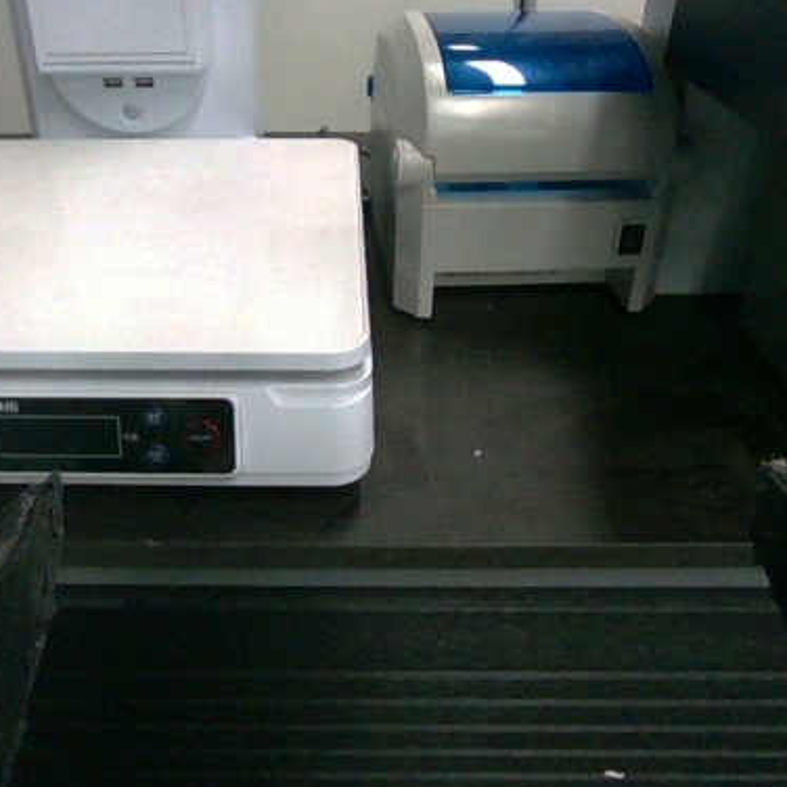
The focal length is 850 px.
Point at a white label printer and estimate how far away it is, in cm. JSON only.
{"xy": [524, 124], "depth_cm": 49.6}
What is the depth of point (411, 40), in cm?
53.3
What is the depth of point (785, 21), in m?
0.37
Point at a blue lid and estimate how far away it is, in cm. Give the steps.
Pixel: (593, 65)
Endpoints: (440, 52), (641, 52)
Size in the image = 641 − 440 = 201 px
True size ≈ 11.9 cm
Depth = focal length × true size / size in the image = 850 × 11.9 / 201 = 50.3 cm
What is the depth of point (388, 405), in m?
0.48
